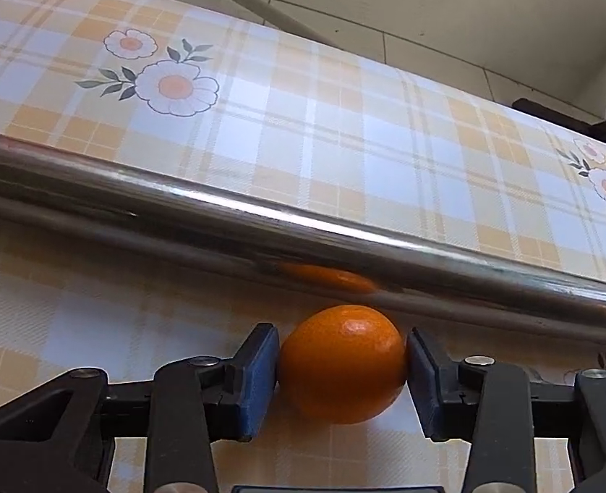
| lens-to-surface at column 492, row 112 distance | 31.4 centimeters |
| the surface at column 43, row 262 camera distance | 16.6 centimeters |
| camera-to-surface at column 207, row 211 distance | 16.6 centimeters |
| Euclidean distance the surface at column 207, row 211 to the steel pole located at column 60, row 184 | 4.8 centimeters |
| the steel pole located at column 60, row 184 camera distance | 15.7 centimeters |
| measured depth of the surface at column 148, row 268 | 17.7 centimeters |
